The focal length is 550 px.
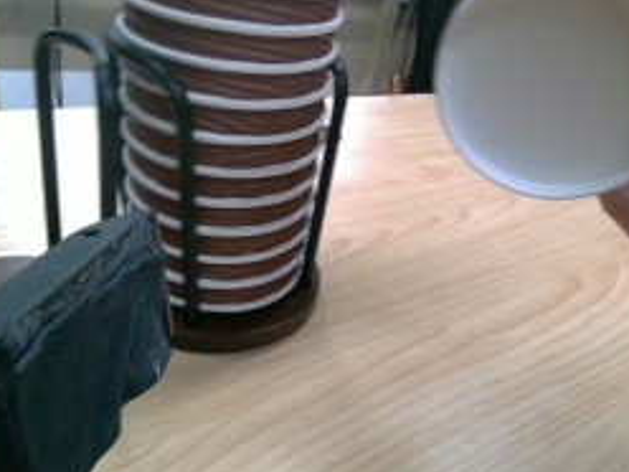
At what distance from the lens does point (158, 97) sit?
211 millimetres

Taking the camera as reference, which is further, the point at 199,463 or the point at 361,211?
the point at 361,211

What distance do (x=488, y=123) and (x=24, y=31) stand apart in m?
1.50

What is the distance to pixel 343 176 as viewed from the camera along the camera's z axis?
0.45 meters

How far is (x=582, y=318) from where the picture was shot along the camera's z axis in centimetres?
32.6

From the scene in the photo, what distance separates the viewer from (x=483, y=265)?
0.36m

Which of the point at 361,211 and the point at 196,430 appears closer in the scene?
the point at 196,430

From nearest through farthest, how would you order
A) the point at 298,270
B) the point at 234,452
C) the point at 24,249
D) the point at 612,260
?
the point at 234,452, the point at 298,270, the point at 24,249, the point at 612,260

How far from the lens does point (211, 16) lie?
0.19 meters

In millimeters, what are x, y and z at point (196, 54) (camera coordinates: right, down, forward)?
(-40, -63, 197)

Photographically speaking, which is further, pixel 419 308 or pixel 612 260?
pixel 612 260

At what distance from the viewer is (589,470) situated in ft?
0.76

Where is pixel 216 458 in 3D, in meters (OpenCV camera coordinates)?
(-0.036, 0.084, 0.218)

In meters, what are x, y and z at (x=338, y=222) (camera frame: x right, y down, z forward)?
(0.018, -0.010, 0.381)

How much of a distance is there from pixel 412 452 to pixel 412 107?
474 millimetres

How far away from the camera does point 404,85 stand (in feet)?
6.68

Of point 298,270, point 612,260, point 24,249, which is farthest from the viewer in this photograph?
point 612,260

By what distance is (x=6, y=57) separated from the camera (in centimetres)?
139.1

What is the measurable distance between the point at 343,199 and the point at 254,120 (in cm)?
20.5

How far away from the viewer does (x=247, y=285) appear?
10.09 inches

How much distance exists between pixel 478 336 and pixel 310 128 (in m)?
0.15

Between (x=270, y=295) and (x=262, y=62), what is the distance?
11.4 cm

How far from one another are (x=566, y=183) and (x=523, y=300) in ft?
0.68
